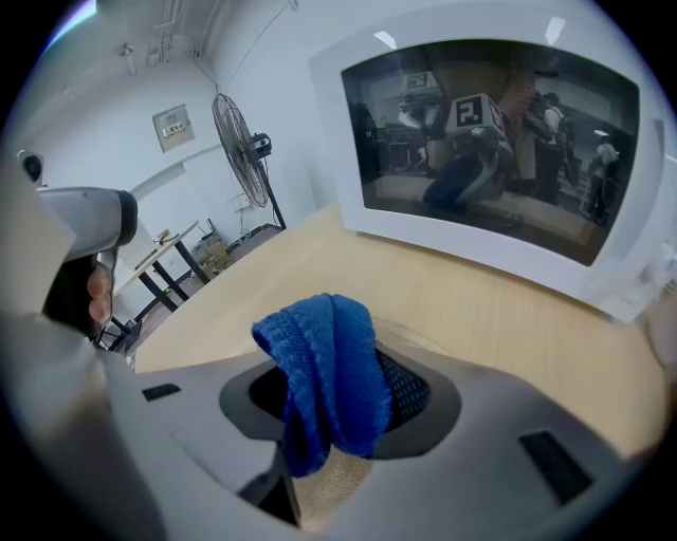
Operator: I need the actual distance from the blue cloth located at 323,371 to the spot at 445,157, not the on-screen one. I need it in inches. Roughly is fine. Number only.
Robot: 7
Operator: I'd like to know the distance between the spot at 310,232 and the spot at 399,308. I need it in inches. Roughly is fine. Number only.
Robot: 9
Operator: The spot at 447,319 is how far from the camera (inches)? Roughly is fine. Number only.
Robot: 5
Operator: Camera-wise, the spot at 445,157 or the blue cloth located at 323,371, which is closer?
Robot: blue cloth located at 323,371
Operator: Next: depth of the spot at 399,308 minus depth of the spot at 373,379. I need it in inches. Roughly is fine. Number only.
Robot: 3
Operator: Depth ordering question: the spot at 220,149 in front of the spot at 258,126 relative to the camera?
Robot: nope
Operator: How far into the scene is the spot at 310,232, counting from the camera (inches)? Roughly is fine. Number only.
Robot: 12
